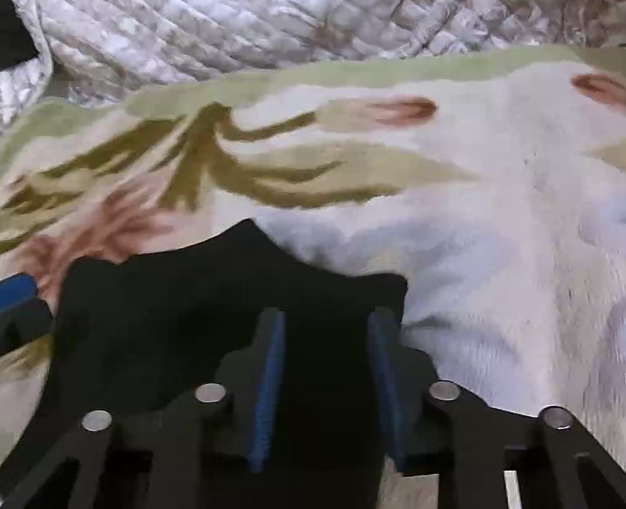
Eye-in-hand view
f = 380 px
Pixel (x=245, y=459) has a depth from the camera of 66 mm.
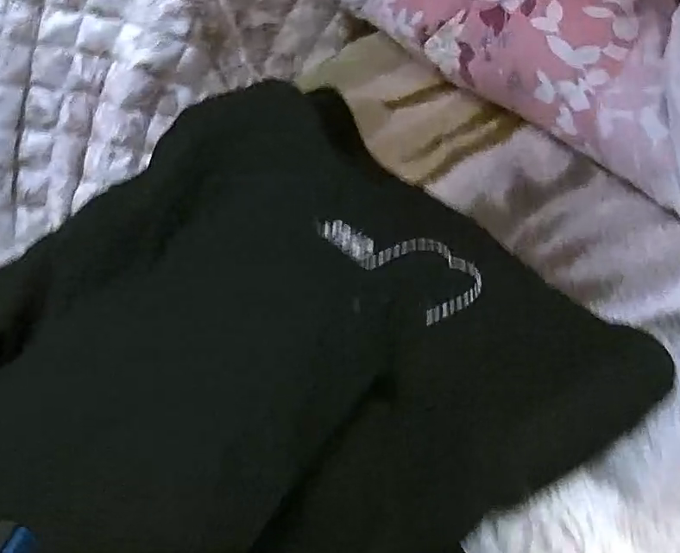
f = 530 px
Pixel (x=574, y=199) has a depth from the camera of 189 mm.
